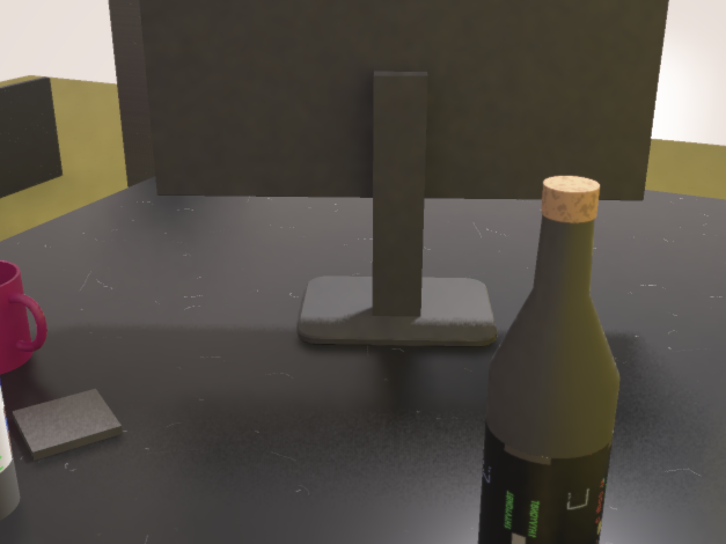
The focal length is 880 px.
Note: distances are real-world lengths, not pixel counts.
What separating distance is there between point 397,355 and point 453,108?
0.268 m

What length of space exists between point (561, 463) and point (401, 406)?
0.343 meters

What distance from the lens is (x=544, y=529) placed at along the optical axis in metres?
0.521

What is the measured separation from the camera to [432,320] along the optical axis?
0.987 meters

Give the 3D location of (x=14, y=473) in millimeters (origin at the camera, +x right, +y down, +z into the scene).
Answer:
(-274, 159, 694)

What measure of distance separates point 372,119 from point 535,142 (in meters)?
0.176

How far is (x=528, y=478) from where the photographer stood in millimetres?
511

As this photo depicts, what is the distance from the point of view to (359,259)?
46.44 inches

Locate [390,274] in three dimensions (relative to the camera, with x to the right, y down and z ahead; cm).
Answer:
(3.1, 0.3, 97.6)

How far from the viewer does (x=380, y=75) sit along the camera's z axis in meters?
0.892

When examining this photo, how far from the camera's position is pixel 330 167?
95.8 centimetres

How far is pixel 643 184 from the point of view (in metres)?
0.954

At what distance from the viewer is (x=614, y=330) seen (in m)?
0.986

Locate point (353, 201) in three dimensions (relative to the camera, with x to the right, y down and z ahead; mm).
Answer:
(-15, -112, 1407)

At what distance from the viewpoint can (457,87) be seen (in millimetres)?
920

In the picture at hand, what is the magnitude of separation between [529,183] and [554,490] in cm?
50.5
